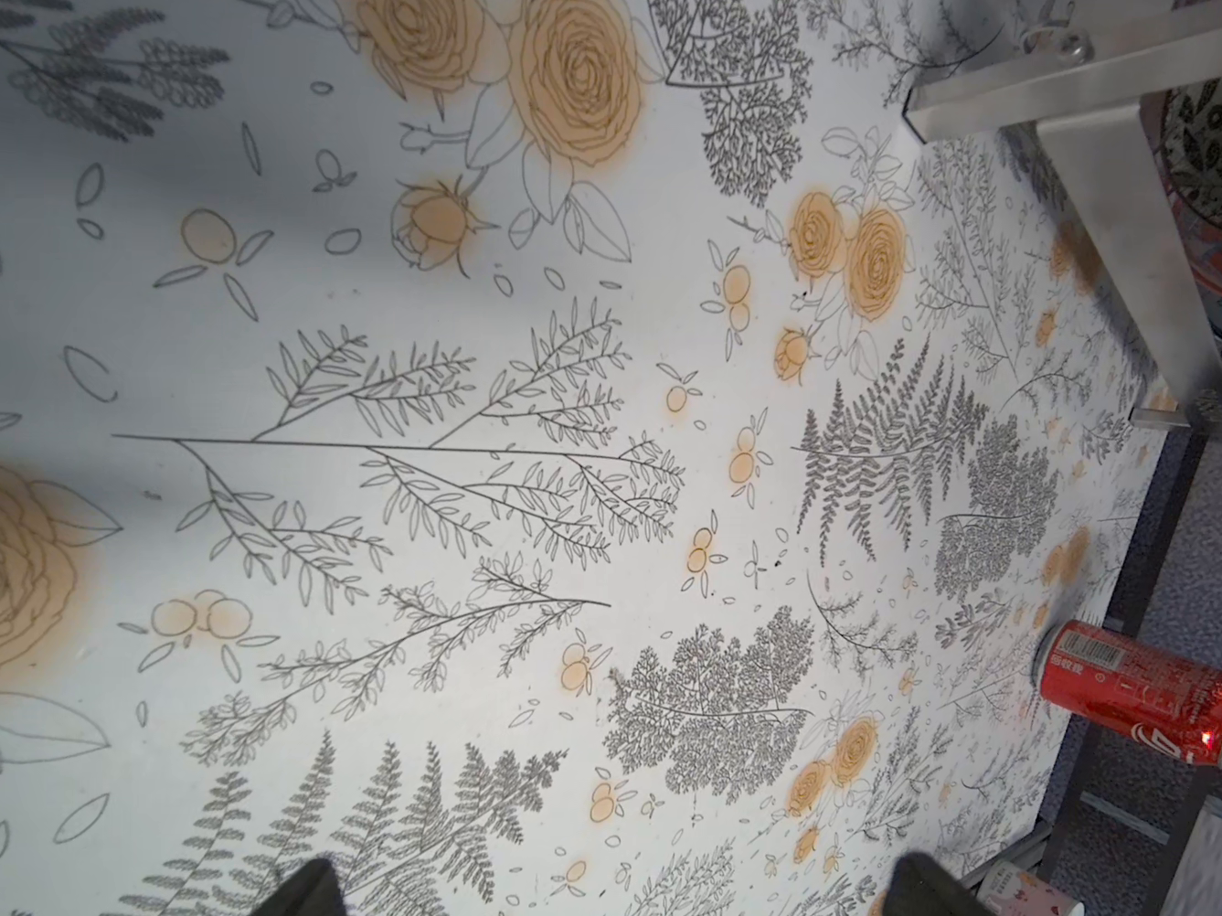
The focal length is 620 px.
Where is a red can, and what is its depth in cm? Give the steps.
Position in the image: (1163, 699)
Opposite edges: (1122, 733), (1158, 650)
Size in the image = √((1158 − 1122)² + (733 − 650)²) = 90 px
Real size ≈ 6.1 cm
Depth = focal length × real size ÷ size in the image = 620 × 6.1 ÷ 90 = 42.0 cm
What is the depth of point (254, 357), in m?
0.134
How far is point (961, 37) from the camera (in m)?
0.245
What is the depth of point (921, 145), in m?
0.248
